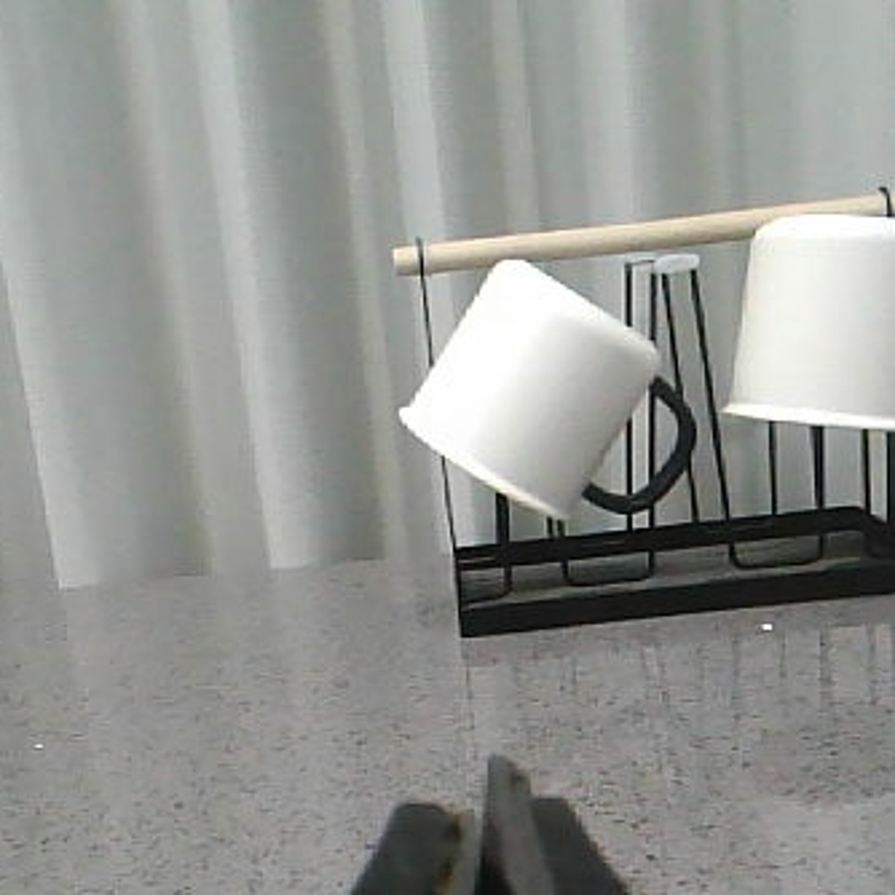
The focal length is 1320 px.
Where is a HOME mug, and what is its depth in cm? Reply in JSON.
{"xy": [537, 381], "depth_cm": 55.6}
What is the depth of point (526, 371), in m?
0.556
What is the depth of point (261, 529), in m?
0.800
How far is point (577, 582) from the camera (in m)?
0.661
